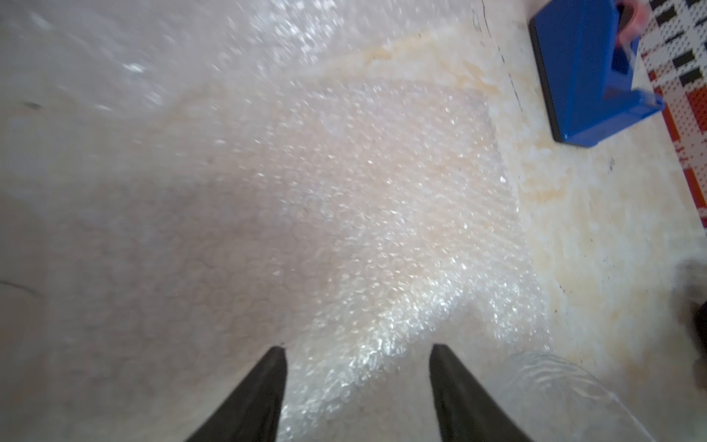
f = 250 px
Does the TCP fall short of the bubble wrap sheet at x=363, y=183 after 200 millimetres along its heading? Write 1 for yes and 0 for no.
0
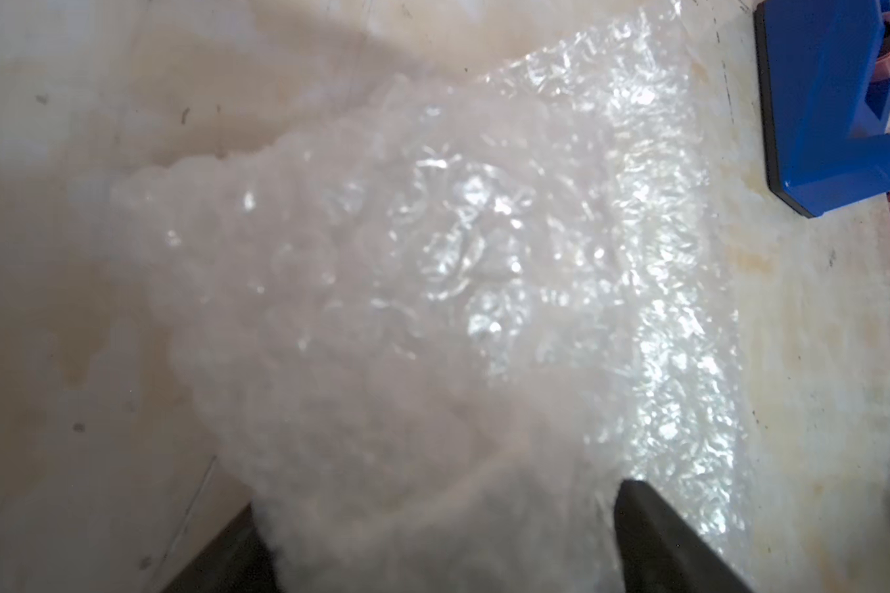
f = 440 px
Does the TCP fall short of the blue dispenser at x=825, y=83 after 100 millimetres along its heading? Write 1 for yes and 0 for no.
1
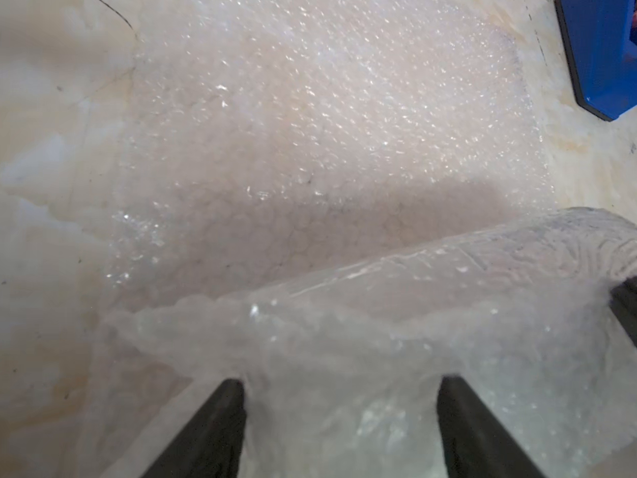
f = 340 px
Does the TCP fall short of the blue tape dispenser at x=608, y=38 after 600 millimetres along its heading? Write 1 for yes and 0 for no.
0
